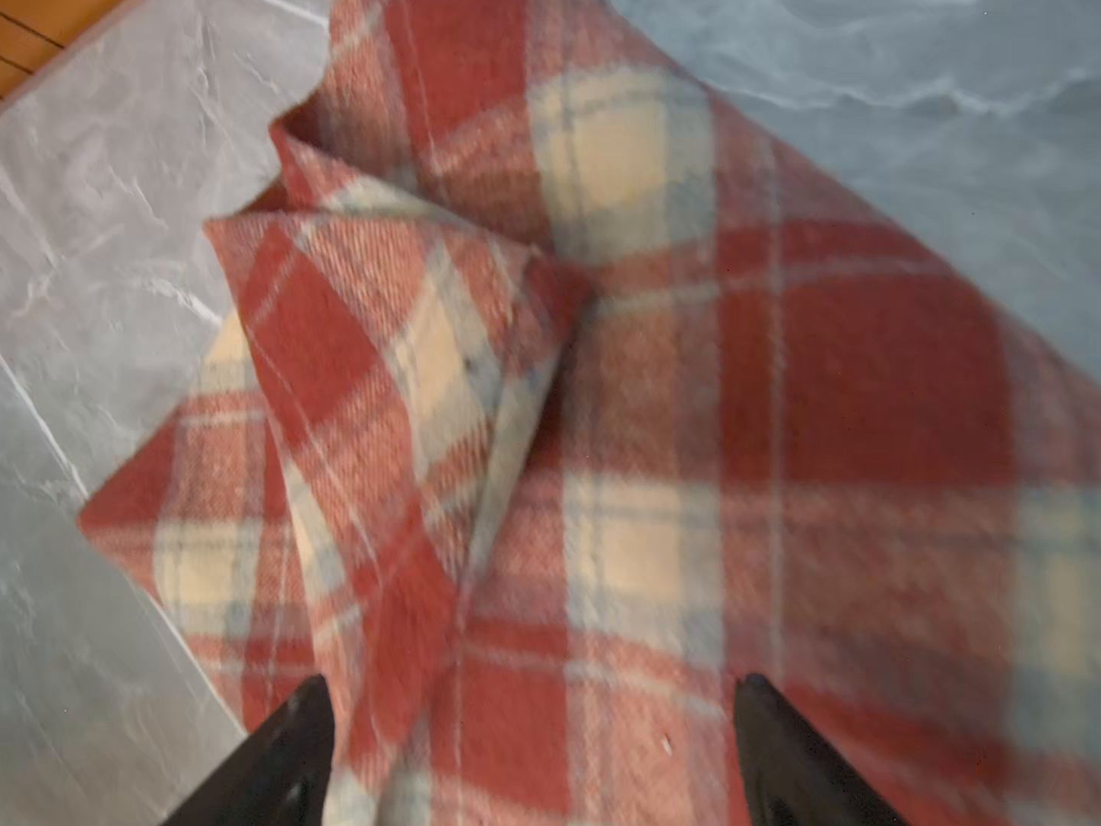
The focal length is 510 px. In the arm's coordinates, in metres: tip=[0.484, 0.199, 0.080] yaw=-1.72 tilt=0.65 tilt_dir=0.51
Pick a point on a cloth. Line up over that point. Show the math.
Cloth: pixel (805, 478)
Going straight down, the gripper lands at: (601, 613)
Error right in the picture ≈ 0.048 m
Error up in the picture ≈ 0.037 m
Picture right, in the arm's axes = (cos(yaw), sin(yaw)) = (cos(-1.72), sin(-1.72)) = (-0.149, -0.989)
Picture up, in the arm's axes = (-sin(yaw), cos(yaw)) = (0.989, -0.149)
Move = error right × picture right + error up × picture up = 0.048 × (-0.149, -0.989) + 0.037 × (0.989, -0.149) = (0.029, -0.053) m
New position = tip + move = (0.484, 0.199) + (0.029, -0.053) = (0.513, 0.146) m
Length of the move = √(0.029² + (-0.053)²) = 0.060 m
Lined up already (within 0.02 m)? 0.060 ≥ 0.02, so no
